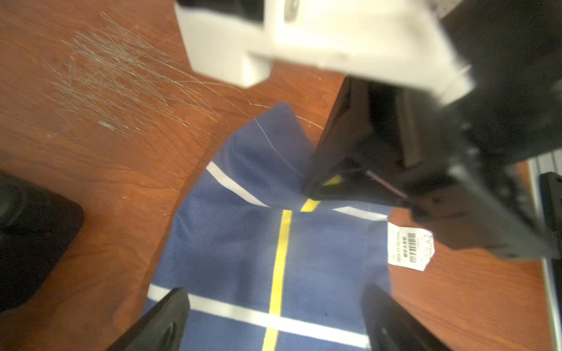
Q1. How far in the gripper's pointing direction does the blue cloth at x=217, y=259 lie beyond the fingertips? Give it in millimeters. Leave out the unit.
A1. 61

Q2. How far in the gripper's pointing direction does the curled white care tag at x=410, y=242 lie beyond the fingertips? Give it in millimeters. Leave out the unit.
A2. 90

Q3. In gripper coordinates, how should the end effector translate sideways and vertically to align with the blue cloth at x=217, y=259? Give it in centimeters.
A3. 5.4 to the left, 5.1 down

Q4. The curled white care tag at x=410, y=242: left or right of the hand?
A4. right

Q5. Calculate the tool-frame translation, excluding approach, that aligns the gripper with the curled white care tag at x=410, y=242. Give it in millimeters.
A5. 137 to the right, 61 down

